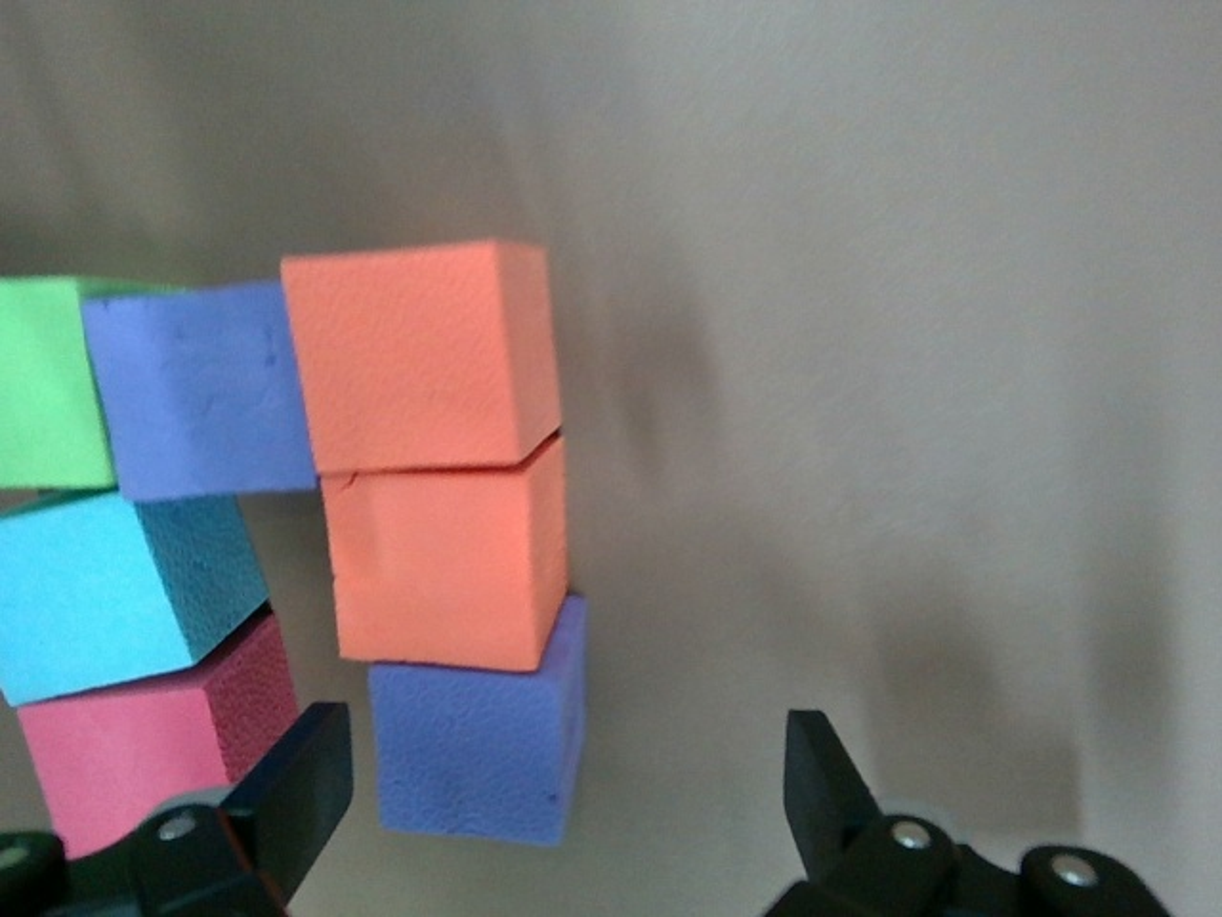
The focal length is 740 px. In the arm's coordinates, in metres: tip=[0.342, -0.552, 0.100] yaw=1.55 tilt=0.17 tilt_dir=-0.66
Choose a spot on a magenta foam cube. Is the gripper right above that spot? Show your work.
Magenta foam cube: at (121, 749)
Spot straight below the gripper: (617, 572)
Offset right in the image ≈ -0.157 m
Offset up in the image ≈ -0.042 m
Image right, in the arm's axes = (cos(yaw), sin(yaw)) = (cos(1.55), sin(1.55)) = (0.021, 1.000)
Image up, in the arm's axes = (-sin(yaw), cos(yaw)) = (-1.000, 0.021)
Move = offset right · image right + offset up · image up = -0.157 · (0.021, 1.000) + (-0.042) · (-1.000, 0.021) = (0.039, -0.158) m
Goal = tip + move = (0.342, -0.552) + (0.039, -0.158) = (0.381, -0.710) m
Length of the move = √(0.039² + (-0.158)²) = 0.163 m
Lined up (within 0.02 m)? 0.163 ≥ 0.02, so no
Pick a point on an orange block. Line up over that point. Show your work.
Orange block: at (426, 352)
Spot straight below the gripper: (617, 572)
Offset right in the image ≈ -0.044 m
Offset up in the image ≈ 0.084 m
Image right, in the arm's axes = (cos(yaw), sin(yaw)) = (cos(1.55), sin(1.55)) = (0.021, 1.000)
Image up, in the arm's axes = (-sin(yaw), cos(yaw)) = (-1.000, 0.021)
Move = offset right · image right + offset up · image up = -0.044 · (0.021, 1.000) + 0.084 · (-1.000, 0.021) = (-0.085, -0.042) m
Goal = tip + move = (0.342, -0.552) + (-0.085, -0.042) = (0.257, -0.594) m
Length of the move = √((-0.085)² + (-0.042)²) = 0.095 m
Lined up before moving (within 0.02 m)? 0.095 ≥ 0.02, so no
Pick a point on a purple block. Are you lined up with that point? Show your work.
Purple block: at (193, 367)
Spot straight below the gripper: (617, 572)
Offset right in the image ≈ -0.113 m
Offset up in the image ≈ 0.081 m
Image right, in the arm's axes = (cos(yaw), sin(yaw)) = (cos(1.55), sin(1.55)) = (0.021, 1.000)
Image up, in the arm's axes = (-sin(yaw), cos(yaw)) = (-1.000, 0.021)
Move = offset right · image right + offset up · image up = -0.113 · (0.021, 1.000) + 0.081 · (-1.000, 0.021) = (-0.083, -0.111) m
Goal = tip + move = (0.342, -0.552) + (-0.083, -0.111) = (0.259, -0.663) m
Length of the move = √((-0.083)² + (-0.111)²) = 0.139 m
Lined up (within 0.02 m)? 0.139 ≥ 0.02, so no
